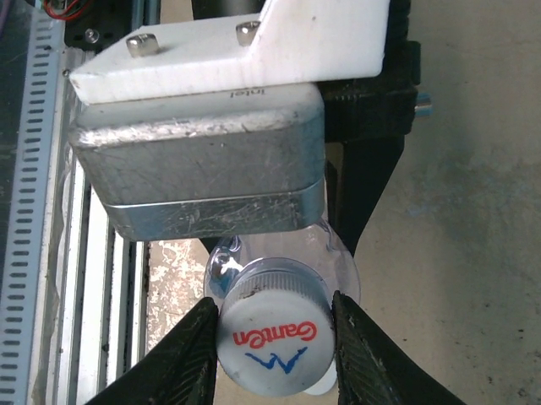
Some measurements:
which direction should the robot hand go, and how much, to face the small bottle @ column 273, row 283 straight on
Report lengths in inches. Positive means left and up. 0.0, 0.6
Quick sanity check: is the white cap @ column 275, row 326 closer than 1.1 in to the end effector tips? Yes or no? yes
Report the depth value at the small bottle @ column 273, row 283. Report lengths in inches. 3.3
